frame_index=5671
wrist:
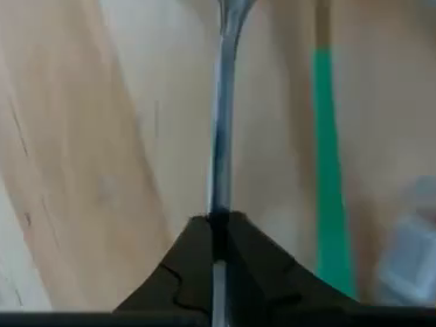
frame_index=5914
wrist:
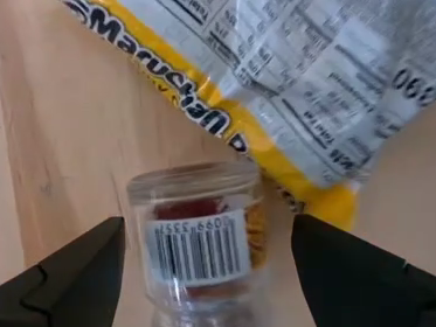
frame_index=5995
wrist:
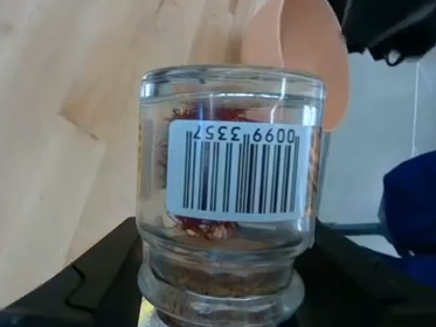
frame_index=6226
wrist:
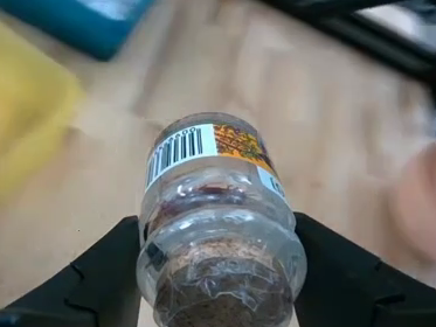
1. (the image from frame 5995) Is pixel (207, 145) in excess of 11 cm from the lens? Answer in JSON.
{"result": false}
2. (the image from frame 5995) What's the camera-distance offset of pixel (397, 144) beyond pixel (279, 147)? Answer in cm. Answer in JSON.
{"result_cm": 307.2}
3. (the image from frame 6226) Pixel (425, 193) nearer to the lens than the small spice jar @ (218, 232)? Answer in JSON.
{"result": false}
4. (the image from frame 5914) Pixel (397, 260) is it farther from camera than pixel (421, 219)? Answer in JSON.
{"result": false}
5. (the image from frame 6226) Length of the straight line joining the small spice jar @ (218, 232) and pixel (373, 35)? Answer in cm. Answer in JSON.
{"result_cm": 62.6}
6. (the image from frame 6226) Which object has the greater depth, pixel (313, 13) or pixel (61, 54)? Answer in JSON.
{"result": "pixel (313, 13)"}
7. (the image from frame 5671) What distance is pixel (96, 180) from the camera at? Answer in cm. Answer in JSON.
{"result_cm": 10.8}
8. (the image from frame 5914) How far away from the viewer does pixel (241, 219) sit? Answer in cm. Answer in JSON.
{"result_cm": 10.4}
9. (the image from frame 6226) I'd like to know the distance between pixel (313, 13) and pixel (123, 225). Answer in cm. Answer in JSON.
{"result_cm": 55.9}
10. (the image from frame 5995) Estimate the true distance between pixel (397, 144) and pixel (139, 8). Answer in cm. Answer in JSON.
{"result_cm": 318.5}
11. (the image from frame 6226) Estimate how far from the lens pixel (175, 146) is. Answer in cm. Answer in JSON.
{"result_cm": 10.2}
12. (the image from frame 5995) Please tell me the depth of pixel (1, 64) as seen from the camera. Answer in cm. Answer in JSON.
{"result_cm": 22.2}
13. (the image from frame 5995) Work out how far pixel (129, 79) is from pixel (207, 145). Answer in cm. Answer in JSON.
{"result_cm": 24.8}
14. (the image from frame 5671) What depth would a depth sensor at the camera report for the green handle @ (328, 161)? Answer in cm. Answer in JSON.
{"result_cm": 11.7}
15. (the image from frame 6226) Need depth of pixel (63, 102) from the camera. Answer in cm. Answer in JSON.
{"result_cm": 31.2}
